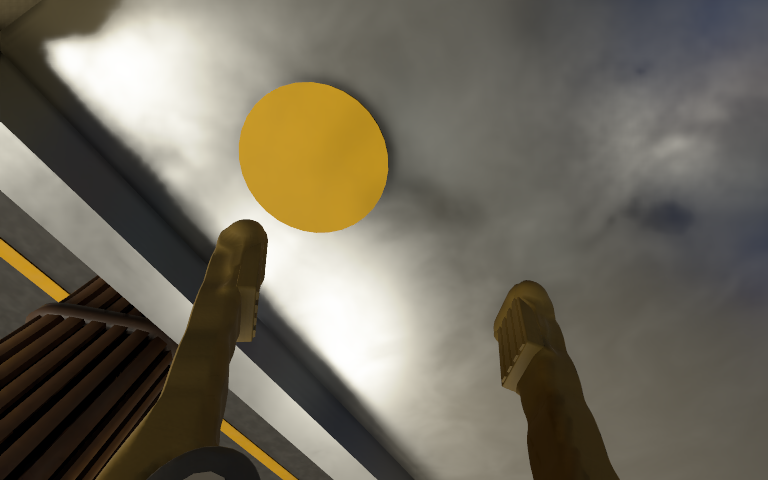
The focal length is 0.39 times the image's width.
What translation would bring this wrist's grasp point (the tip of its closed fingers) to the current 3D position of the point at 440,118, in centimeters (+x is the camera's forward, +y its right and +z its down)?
(3.0, 2.8, -8.0)

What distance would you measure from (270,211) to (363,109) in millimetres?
77

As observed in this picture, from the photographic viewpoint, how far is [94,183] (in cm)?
16.3

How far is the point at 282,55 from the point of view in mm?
153

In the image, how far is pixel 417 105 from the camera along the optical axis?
0.162 metres

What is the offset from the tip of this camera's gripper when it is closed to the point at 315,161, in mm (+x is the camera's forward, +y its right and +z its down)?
(34, -39, -59)

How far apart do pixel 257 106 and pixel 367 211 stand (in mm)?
77

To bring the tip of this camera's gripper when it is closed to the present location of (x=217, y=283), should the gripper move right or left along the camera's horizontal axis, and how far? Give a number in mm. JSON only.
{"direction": "left", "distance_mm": 51}

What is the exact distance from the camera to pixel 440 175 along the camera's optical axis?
0.177 m

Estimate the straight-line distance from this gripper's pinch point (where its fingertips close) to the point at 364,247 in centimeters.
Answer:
6.5

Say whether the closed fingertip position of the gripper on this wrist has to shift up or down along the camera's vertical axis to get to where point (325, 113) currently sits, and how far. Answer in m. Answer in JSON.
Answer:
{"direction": "up", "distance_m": 0.080}

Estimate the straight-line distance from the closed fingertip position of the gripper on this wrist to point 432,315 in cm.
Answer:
9.7

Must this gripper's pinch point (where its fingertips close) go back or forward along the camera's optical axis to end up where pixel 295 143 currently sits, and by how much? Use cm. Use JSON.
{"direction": "forward", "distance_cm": 3.0}

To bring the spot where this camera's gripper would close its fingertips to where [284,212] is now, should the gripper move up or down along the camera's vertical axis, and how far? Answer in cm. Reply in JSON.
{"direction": "up", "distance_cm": 3.2}

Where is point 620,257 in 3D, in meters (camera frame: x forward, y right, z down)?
(0.199, 0.149, 0.011)

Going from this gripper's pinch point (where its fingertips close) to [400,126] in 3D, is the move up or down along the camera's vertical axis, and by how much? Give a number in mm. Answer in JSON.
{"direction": "up", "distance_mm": 77}

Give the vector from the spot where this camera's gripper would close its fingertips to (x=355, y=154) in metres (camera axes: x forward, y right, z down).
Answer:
(0.032, -0.017, -0.062)

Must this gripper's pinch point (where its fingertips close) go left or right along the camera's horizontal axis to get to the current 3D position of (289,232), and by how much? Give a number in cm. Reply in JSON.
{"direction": "left", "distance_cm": 6.0}

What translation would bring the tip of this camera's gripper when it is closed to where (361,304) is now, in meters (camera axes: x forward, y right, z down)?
(0.081, -0.017, 0.028)
